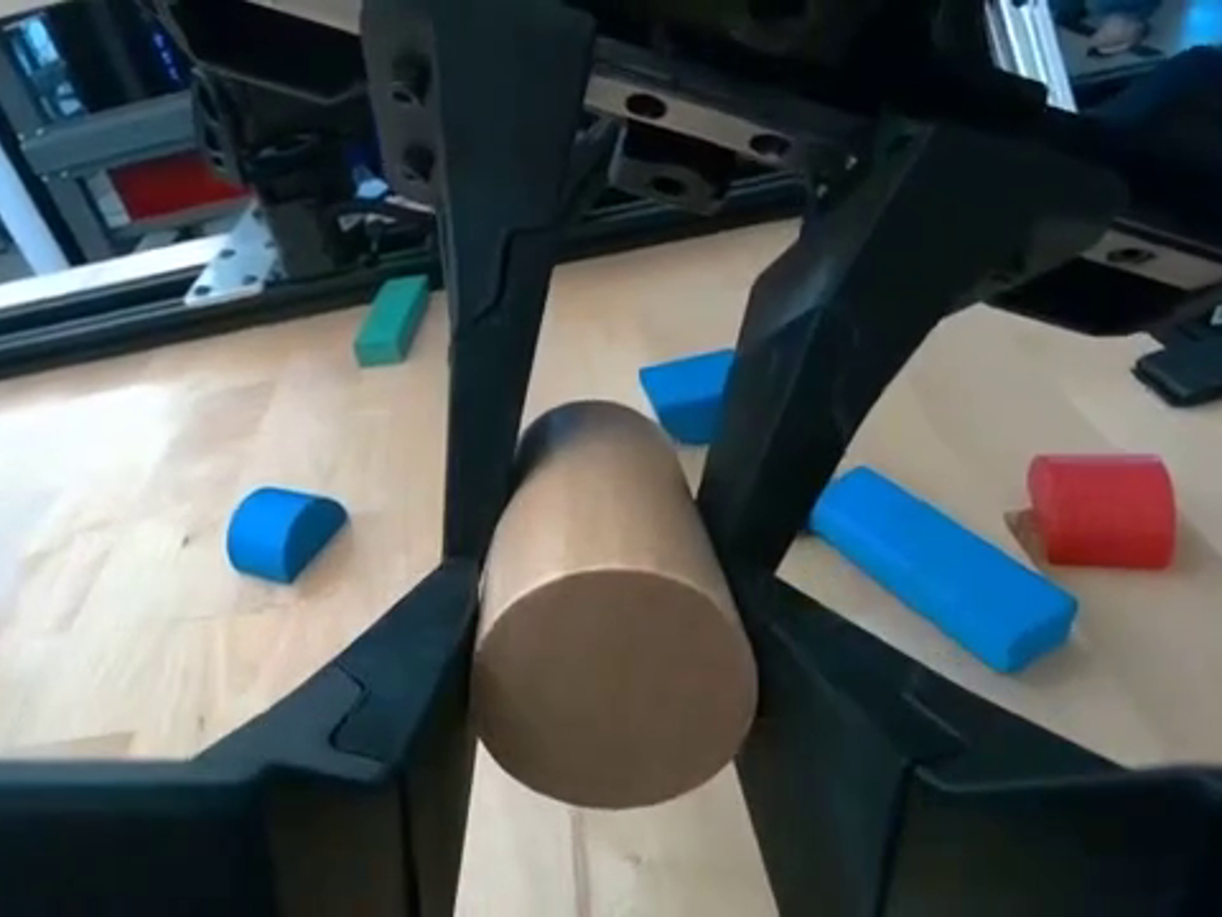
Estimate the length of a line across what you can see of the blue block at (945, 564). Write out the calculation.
True span ≈ 2.8 cm
Opposite edges: (915, 610), (968, 531)
Apparent span = √((968 - 915)² + (610 - 531)²) = 95 px
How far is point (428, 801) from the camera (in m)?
0.071
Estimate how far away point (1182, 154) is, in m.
0.108
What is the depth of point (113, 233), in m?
2.272
